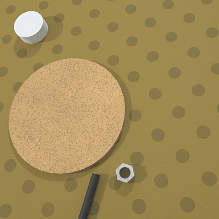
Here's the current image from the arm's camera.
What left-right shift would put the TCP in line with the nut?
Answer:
Right: 0.7 centimetres
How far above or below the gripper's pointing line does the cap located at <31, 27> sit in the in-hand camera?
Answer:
Up: 3.7 centimetres
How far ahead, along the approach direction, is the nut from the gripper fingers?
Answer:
About 8.2 centimetres
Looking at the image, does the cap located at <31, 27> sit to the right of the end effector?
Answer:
No
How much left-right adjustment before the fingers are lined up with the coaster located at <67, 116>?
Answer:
Left: 3.7 centimetres
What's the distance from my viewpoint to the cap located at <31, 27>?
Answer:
About 25.4 centimetres
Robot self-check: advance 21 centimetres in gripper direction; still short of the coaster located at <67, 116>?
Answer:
No
